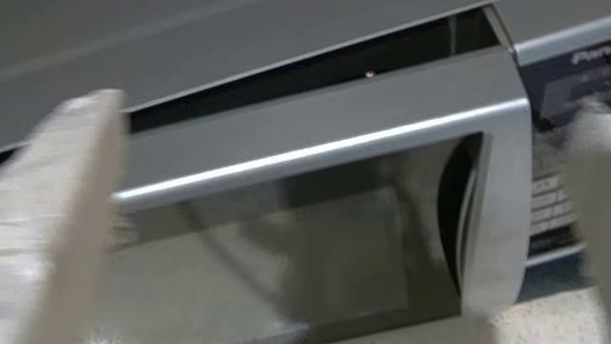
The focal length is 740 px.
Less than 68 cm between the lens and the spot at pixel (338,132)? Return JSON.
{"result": true}
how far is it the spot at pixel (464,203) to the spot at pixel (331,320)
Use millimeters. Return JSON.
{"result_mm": 164}
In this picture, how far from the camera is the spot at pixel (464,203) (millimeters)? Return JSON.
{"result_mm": 349}
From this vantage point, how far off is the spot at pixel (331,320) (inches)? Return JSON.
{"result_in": 18.9}
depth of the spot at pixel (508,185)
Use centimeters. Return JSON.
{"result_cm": 33.3}
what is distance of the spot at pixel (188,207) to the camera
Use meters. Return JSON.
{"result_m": 0.319}
